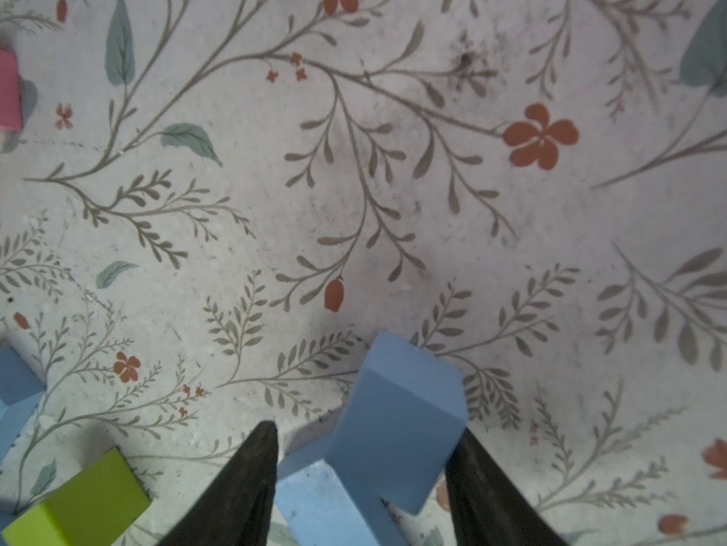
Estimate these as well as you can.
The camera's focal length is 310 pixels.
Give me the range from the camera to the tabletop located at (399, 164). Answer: 10.1 cm
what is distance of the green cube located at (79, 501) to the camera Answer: 12.3 cm
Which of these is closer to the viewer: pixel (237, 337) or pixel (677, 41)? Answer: pixel (677, 41)
